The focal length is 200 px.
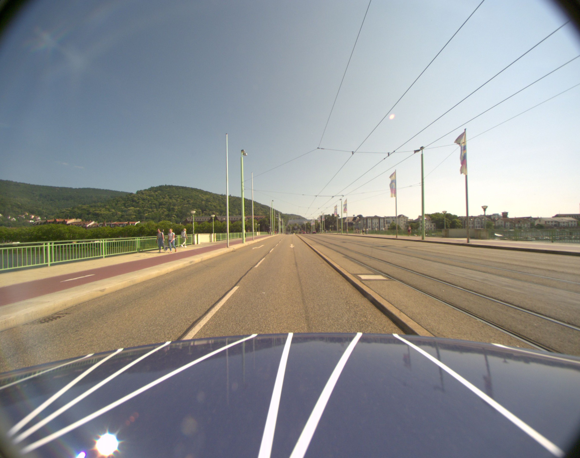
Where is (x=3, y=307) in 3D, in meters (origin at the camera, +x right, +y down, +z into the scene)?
(-6.16, 1.64, 4.36)

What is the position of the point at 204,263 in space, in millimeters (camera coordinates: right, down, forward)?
(-4799, 1759, 11279)

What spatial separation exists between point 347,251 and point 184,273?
9716mm

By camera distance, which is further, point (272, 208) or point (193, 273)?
point (272, 208)

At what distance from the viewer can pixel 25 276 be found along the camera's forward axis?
7399 millimetres

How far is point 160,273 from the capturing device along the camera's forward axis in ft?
25.3

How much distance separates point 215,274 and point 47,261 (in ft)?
23.3

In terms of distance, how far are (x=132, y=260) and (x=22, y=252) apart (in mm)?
3782

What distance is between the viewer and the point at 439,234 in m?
27.5

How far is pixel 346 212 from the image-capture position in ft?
183

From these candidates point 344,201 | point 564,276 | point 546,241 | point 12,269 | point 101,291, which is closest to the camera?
point 101,291

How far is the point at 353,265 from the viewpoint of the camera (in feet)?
28.2

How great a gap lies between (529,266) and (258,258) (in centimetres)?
1245

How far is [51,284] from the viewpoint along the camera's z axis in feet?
20.4

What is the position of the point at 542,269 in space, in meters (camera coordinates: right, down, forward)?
(9.49, 1.43, 7.68)

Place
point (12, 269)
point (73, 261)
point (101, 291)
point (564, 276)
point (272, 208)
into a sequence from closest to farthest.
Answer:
point (101, 291) < point (564, 276) < point (12, 269) < point (73, 261) < point (272, 208)

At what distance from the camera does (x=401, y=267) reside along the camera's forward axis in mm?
7984

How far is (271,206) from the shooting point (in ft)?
184

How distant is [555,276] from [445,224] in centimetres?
2356

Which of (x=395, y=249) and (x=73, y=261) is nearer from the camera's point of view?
(x=73, y=261)

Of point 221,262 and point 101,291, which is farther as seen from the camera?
point 221,262

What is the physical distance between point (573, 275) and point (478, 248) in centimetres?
1080

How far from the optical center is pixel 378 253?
12.2 m
